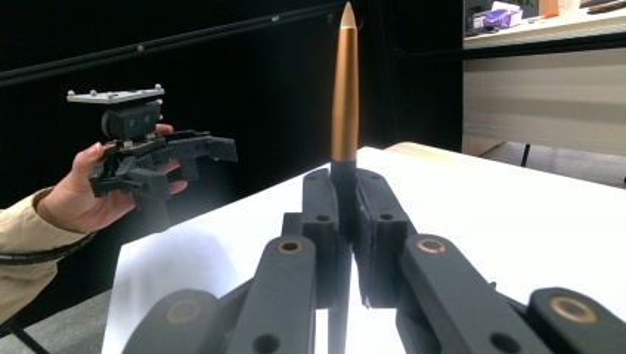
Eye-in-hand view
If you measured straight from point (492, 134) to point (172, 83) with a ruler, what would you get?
150.1 centimetres
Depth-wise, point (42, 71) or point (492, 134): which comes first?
point (42, 71)
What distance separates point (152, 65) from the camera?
115.9 centimetres
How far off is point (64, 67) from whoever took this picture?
103.0 centimetres
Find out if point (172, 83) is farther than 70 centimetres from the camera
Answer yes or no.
yes
